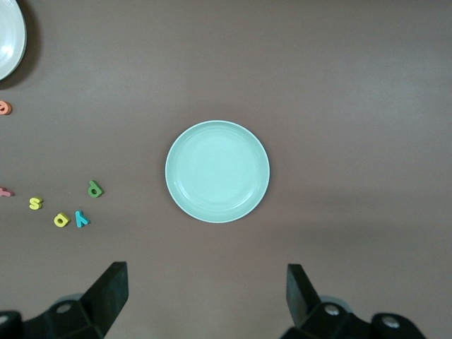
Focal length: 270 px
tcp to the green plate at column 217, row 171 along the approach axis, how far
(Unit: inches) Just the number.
14.8
